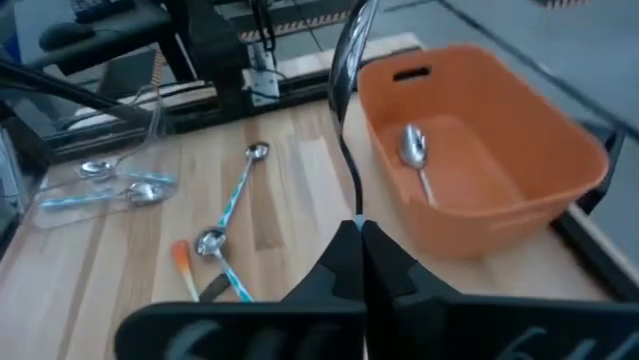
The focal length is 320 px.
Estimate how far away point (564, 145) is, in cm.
33.3
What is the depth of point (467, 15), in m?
2.586
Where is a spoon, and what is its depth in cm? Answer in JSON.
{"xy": [413, 151], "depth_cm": 46.8}
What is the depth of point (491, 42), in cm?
226.7
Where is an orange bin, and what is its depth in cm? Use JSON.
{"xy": [515, 163], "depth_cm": 41.0}
